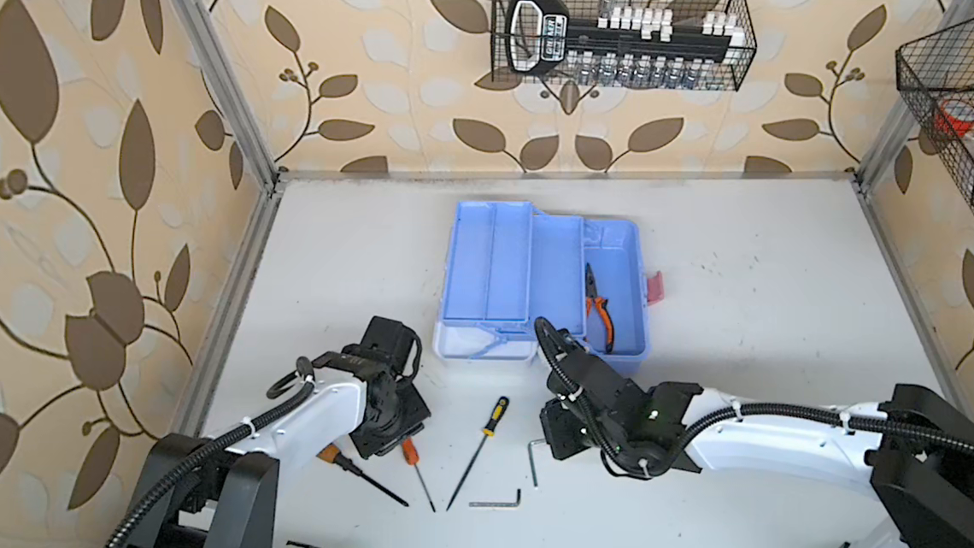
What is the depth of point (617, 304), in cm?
103.9
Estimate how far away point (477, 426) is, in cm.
91.2
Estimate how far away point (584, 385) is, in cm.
64.2
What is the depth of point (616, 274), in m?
1.07
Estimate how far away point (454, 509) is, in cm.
84.6
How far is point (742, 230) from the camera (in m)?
1.15
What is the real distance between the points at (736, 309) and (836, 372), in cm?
17.6
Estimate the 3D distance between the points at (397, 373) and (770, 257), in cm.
69.0
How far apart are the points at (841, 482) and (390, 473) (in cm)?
58.7
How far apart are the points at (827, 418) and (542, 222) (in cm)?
61.1
